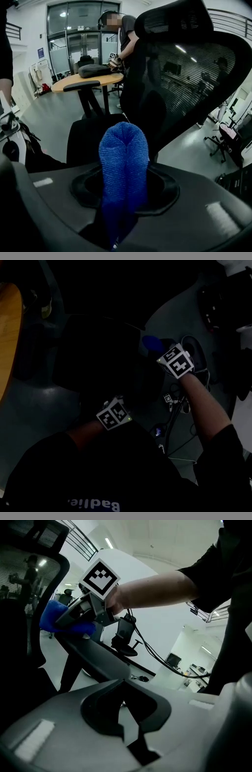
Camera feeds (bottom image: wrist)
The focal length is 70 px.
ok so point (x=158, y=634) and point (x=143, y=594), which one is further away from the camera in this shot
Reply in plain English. Of point (x=158, y=634) and point (x=143, y=594), the one with the larger depth is point (x=158, y=634).
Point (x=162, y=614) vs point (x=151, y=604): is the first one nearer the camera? nope
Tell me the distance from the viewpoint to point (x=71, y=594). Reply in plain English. Relative to the camera, point (x=71, y=594) sits at a depth of 4 feet.
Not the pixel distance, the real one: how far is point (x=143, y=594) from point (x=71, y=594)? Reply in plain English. In the real scene, point (x=143, y=594) and point (x=71, y=594) are separated by 7 feet, point to point.
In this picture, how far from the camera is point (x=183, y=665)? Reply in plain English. Point (x=183, y=665) appears at a camera distance of 11 feet.
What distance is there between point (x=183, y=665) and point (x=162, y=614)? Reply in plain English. The distance from point (x=183, y=665) to point (x=162, y=614) is 12 feet.
